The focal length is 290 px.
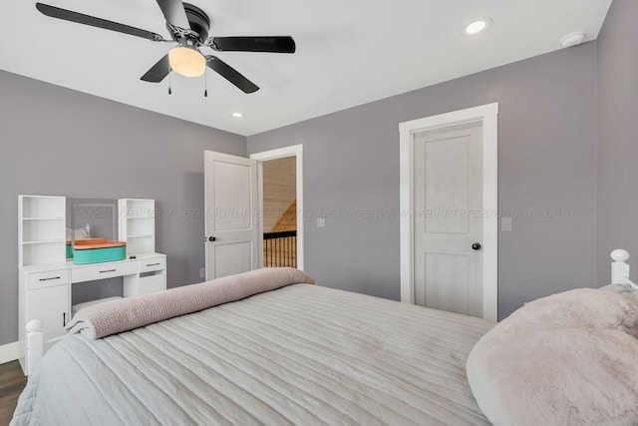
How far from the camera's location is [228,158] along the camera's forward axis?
3832 mm

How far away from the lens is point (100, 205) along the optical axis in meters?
2.99

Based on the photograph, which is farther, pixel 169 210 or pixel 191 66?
pixel 169 210

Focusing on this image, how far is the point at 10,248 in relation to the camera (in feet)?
8.13

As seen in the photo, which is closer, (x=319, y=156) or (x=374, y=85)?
(x=374, y=85)

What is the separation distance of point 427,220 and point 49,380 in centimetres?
284

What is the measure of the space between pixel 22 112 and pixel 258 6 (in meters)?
2.43

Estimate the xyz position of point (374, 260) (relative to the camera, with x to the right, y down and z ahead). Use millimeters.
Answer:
(605, 523, 3150)

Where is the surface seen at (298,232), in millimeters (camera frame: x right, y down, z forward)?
(-270, 263, 3803)

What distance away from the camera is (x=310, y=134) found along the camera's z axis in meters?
3.69

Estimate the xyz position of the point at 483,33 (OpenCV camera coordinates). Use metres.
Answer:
(1.12, -1.22, 1.96)

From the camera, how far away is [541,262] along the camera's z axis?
2.26 metres

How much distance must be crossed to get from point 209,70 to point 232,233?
6.78ft

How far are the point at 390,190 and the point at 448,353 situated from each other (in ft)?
6.90

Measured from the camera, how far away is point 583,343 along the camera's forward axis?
65cm

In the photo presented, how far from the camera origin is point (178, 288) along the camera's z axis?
168 cm

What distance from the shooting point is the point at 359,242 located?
3.27m

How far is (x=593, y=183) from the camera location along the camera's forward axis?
6.81 feet

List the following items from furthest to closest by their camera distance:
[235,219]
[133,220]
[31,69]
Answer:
1. [235,219]
2. [133,220]
3. [31,69]

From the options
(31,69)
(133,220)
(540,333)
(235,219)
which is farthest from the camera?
(235,219)

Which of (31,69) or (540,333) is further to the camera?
(31,69)

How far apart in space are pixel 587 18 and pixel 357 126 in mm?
1943

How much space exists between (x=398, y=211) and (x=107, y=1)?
269 centimetres
